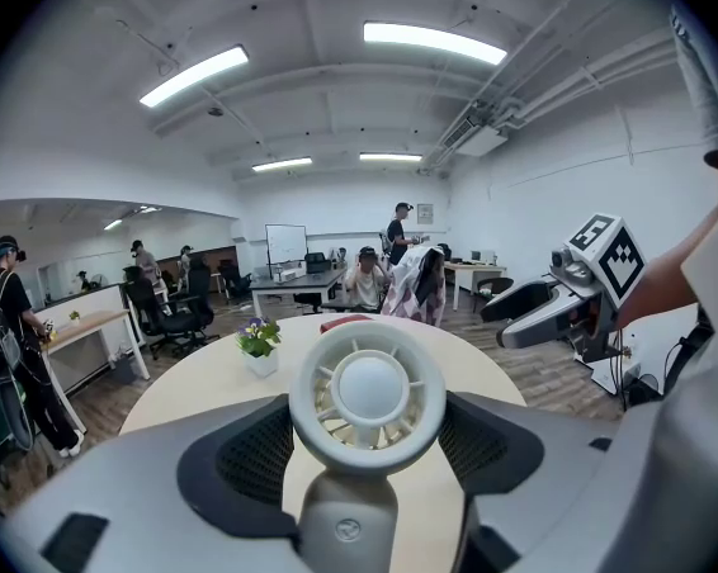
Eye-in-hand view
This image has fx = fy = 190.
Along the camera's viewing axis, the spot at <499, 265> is 2.97 m out.
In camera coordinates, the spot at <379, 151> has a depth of 3.93 m.
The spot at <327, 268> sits 3.01 m from the camera.
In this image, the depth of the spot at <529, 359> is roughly 1.50 m.
